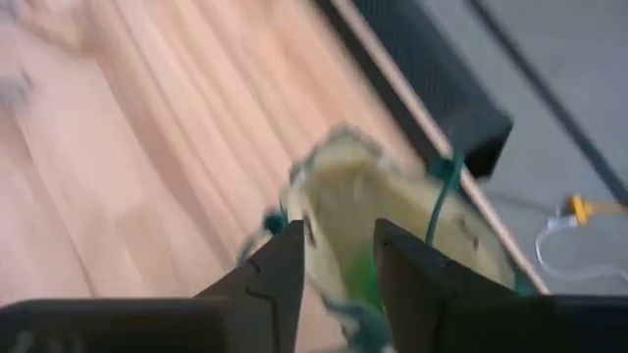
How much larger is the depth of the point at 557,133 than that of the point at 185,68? 92.8cm more distance.
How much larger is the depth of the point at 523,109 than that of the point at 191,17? 92.8cm more distance.
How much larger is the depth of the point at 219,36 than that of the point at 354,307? 18.0cm more distance.
